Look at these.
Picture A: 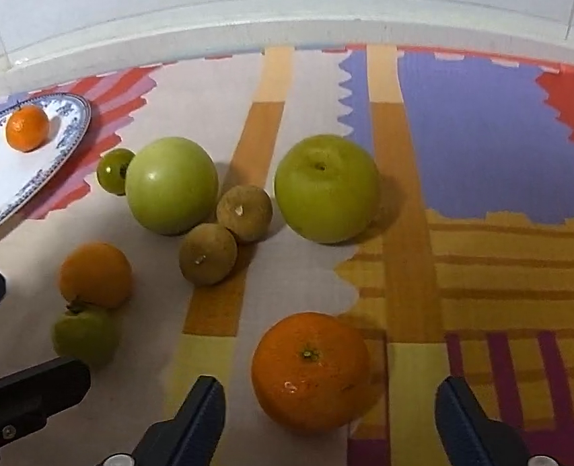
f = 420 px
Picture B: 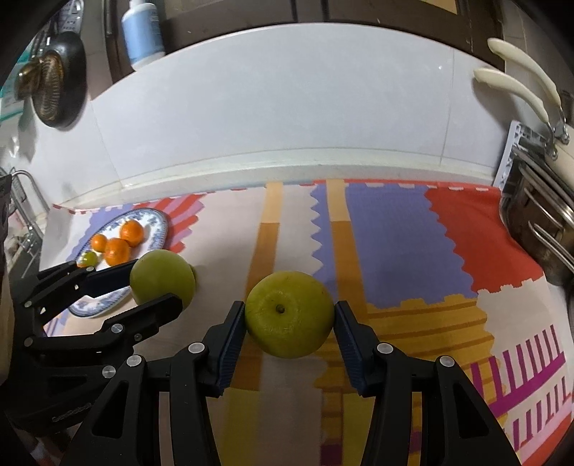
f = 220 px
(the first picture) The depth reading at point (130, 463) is 72 mm.
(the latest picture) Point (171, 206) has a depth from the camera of 326 mm.
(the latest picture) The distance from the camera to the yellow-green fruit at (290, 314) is 102 mm.
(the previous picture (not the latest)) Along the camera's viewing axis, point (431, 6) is 307 mm out.
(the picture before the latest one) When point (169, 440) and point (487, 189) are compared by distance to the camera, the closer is point (169, 440).
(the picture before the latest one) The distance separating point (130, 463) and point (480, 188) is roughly 221 mm.
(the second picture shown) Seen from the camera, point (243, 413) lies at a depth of 128 mm.
